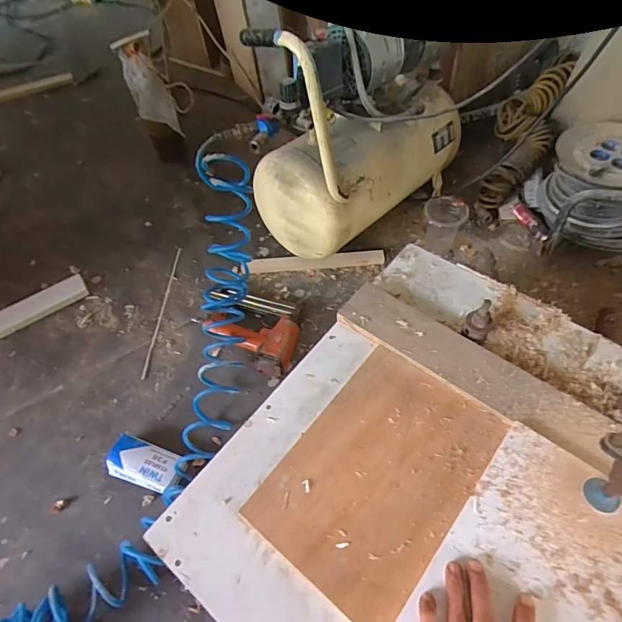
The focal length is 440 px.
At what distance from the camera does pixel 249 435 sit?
553 millimetres

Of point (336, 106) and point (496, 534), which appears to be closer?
point (496, 534)

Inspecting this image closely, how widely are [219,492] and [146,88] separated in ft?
3.058

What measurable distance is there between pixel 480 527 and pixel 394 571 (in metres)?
0.099

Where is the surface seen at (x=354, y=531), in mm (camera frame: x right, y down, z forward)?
(48, 238, 475)

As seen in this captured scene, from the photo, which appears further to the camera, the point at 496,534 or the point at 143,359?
the point at 143,359

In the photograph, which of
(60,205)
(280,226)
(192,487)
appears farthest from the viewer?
(60,205)

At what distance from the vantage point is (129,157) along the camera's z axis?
117.7 cm

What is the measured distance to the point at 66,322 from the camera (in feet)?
3.019

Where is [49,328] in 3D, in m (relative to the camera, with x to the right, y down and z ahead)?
(-0.547, 0.037, 0.923)

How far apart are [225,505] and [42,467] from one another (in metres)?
0.461

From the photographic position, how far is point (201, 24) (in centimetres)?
130.1

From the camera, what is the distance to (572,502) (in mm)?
459

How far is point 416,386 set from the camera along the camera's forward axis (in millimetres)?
563

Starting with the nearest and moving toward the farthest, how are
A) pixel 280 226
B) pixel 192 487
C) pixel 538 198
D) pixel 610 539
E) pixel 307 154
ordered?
1. pixel 610 539
2. pixel 192 487
3. pixel 307 154
4. pixel 280 226
5. pixel 538 198

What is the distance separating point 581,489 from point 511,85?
1052mm

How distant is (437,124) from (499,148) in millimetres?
294

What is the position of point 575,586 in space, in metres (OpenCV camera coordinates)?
(0.250, 0.261, 0.415)

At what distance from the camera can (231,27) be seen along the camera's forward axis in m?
1.234

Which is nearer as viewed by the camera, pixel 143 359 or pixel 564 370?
pixel 564 370

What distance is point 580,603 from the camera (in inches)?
16.06

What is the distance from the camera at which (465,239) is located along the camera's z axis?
1.010 m

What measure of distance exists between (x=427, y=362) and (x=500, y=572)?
242 millimetres
